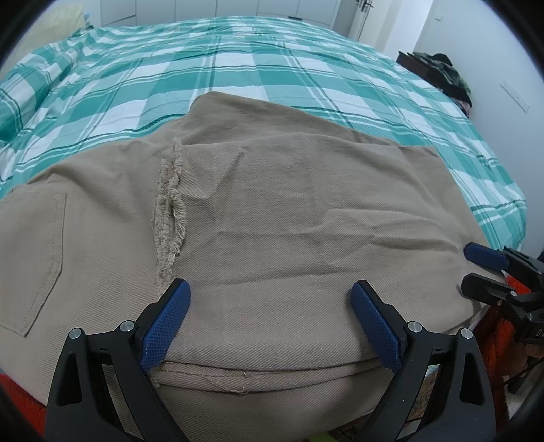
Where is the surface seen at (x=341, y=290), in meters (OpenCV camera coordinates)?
(0.038, 0.035, 0.102)

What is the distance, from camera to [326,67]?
34.9 cm

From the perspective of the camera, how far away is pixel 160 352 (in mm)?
65

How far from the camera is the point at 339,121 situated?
0.225m

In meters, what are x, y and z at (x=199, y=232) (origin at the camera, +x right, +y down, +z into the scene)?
(-0.040, 0.005, 0.117)

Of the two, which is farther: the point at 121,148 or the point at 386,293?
the point at 121,148

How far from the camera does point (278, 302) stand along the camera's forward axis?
9.6 centimetres

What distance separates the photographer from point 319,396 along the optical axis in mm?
71

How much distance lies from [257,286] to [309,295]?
2.6cm

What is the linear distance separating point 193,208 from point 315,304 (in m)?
0.087

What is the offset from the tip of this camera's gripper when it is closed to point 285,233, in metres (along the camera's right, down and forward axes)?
(0.010, -0.030, -0.008)

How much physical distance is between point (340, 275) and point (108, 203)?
0.538 ft

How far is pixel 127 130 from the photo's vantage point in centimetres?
19.2

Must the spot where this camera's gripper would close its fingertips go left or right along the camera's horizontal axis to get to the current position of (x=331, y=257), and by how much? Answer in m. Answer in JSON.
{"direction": "right", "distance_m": 0.035}

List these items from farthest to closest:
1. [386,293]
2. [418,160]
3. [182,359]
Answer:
[418,160]
[386,293]
[182,359]

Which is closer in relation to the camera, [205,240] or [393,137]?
[205,240]

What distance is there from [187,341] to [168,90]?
0.316m

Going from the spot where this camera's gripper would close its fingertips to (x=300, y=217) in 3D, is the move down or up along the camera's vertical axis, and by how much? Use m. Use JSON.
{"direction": "up", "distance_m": 0.039}

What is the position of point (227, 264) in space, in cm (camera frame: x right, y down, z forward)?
(-2.2, 2.1, 10.8)

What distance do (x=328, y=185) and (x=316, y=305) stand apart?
0.082 m

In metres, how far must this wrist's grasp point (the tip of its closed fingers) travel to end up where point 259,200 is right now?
0.050

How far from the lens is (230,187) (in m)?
0.130

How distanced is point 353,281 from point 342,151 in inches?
4.06

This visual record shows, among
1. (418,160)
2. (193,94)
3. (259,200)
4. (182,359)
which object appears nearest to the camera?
(182,359)

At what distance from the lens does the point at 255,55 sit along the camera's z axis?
0.328 metres

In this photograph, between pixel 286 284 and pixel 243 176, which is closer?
pixel 286 284

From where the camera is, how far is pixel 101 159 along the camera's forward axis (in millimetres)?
134
